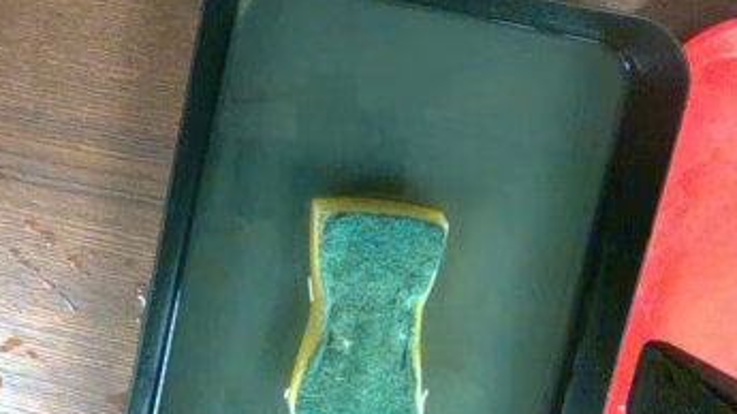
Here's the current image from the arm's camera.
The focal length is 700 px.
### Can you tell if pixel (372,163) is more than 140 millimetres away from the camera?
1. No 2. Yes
2

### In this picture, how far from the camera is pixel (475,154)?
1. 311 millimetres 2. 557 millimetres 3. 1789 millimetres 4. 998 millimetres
1

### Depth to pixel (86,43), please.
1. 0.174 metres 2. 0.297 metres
2

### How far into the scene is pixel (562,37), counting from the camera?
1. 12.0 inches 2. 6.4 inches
1

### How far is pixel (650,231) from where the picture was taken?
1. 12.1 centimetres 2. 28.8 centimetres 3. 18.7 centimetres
2

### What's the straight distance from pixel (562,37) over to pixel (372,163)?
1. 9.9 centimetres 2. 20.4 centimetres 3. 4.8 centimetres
1

